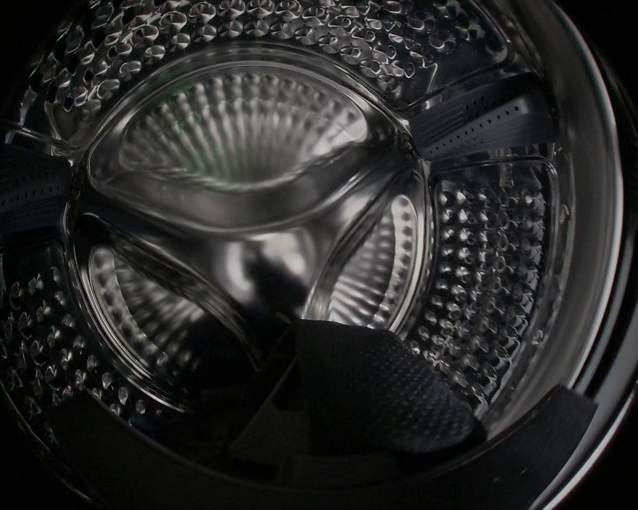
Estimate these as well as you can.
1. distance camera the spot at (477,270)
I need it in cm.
Approximately 18.8 centimetres.
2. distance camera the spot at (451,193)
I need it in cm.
Approximately 20.4 centimetres.
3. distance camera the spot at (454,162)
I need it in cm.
Approximately 17.2 centimetres.
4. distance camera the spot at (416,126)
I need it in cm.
Approximately 17.3 centimetres.
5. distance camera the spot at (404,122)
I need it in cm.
Approximately 19.3 centimetres.
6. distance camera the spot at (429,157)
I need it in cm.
Approximately 17.1 centimetres.
